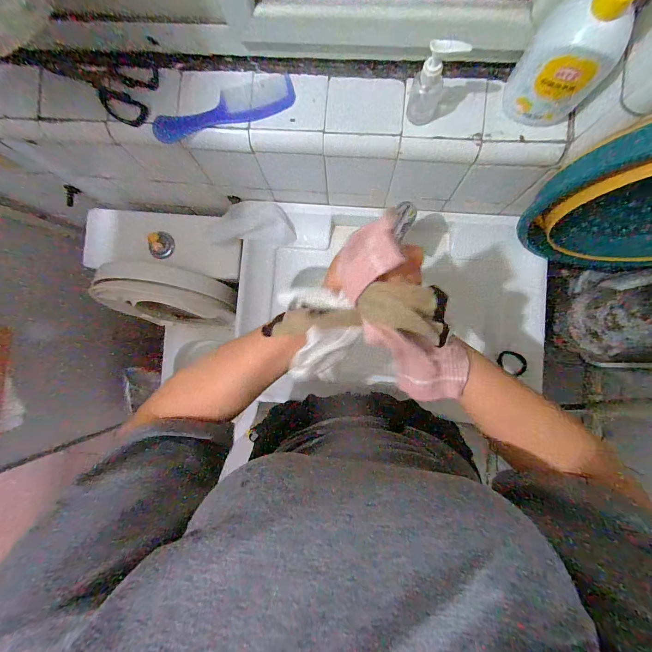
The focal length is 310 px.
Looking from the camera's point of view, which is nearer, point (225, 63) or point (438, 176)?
point (225, 63)

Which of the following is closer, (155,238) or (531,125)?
(531,125)

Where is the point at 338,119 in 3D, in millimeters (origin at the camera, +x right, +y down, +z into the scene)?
(18, -291, 436)

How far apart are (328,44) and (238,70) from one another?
130 millimetres

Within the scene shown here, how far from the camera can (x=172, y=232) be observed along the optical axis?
25.92 inches

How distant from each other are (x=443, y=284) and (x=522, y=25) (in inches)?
15.26

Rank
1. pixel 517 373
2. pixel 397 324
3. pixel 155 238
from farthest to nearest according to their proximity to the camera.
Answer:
pixel 155 238, pixel 517 373, pixel 397 324

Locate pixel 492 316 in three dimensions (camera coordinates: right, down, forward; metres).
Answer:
(0.332, -0.019, 0.616)

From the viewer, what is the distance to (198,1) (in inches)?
14.57

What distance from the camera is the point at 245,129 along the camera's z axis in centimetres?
44.6

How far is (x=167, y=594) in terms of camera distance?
15.7 cm

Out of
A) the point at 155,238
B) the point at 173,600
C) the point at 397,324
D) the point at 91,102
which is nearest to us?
the point at 173,600

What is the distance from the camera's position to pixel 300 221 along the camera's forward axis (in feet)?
2.057

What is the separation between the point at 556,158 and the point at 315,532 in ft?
1.763

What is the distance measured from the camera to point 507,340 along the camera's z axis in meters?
0.603

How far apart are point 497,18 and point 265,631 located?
1.947ft

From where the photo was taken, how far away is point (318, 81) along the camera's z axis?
43.4 cm

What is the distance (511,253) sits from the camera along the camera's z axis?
22.92 inches

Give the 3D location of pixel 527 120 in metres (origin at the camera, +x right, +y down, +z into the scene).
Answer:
(0.257, -0.263, 0.395)

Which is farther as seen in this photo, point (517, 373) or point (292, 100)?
point (517, 373)

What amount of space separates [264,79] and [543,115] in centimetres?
37.4

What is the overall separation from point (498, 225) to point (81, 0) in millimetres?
670

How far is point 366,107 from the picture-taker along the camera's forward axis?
1.424 feet
